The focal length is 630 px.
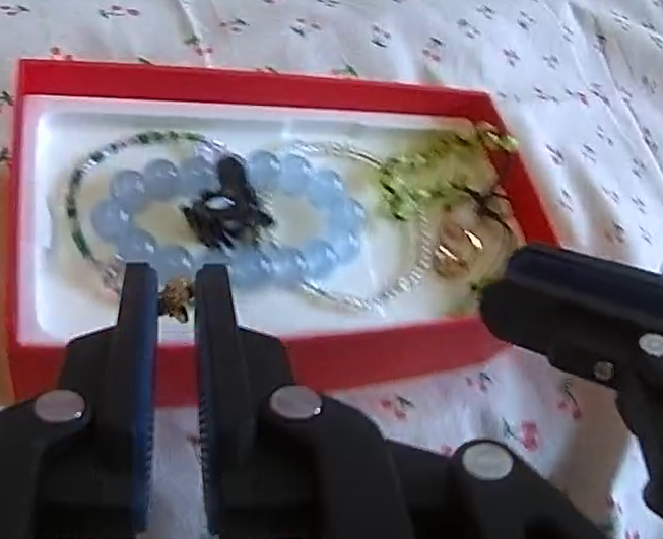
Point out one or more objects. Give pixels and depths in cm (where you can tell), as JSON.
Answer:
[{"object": "clear crystal-bead string", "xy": [376, 294]}, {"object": "thin dark-green seed-bead strand", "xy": [72, 208]}, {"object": "pale blue round-bead bracelet", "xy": [306, 265]}, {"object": "small gold-coloured trinket", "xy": [177, 298], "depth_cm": 15.8}]

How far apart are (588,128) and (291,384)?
1.023ft

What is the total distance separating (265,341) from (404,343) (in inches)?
3.42

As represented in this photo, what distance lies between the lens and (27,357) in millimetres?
130

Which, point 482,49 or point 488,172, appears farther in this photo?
point 482,49

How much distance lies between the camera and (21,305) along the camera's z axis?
0.140 meters

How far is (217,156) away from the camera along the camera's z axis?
0.192 meters

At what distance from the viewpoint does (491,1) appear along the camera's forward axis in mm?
343

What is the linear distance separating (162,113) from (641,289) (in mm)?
149

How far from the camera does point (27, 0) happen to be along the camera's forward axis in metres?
0.224

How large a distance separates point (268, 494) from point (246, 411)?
0.52 inches

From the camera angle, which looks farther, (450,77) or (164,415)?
(450,77)

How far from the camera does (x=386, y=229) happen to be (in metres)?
0.212

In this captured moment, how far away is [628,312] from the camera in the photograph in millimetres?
138

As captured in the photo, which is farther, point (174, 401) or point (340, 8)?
point (340, 8)

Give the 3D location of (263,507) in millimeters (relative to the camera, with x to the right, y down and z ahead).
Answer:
(-7, 30, 75)

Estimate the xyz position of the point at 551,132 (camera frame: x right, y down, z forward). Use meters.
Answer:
(0.123, -0.067, 0.322)

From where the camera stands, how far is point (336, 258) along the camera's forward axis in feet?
0.637
